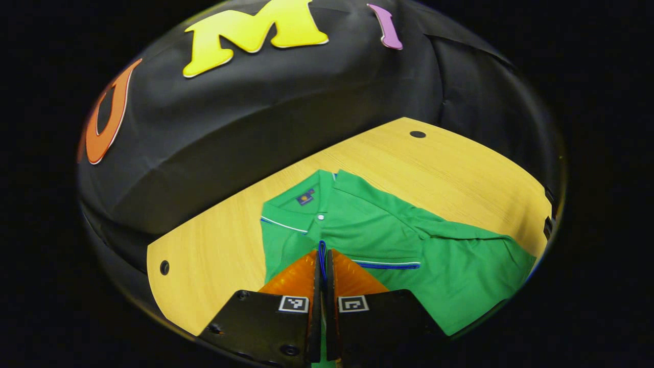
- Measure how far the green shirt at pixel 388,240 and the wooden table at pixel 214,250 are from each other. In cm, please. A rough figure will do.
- 30 centimetres
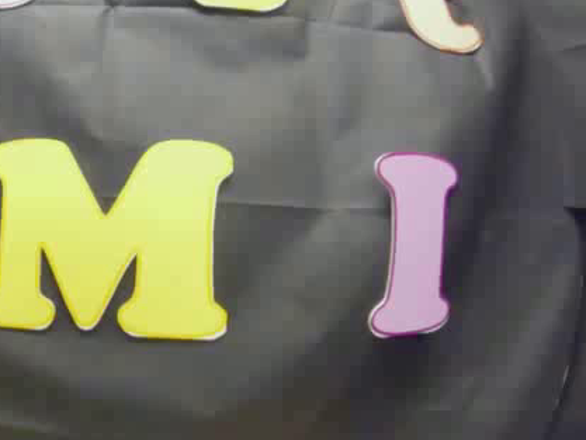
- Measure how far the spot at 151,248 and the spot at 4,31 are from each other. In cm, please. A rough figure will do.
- 48 centimetres
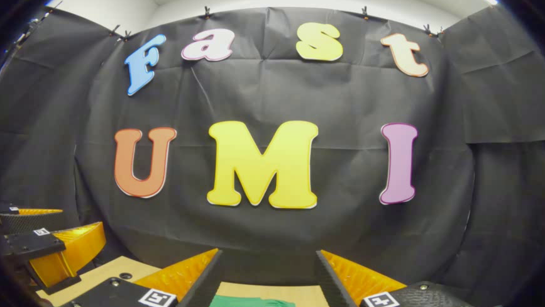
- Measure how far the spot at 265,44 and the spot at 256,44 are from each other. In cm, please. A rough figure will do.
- 4 centimetres
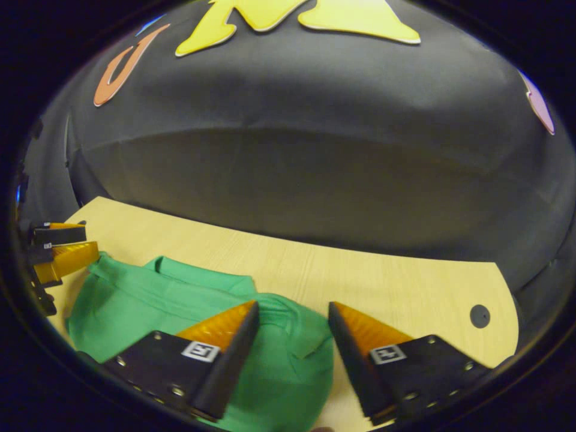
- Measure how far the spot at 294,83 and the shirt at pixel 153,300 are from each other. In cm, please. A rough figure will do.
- 32 centimetres
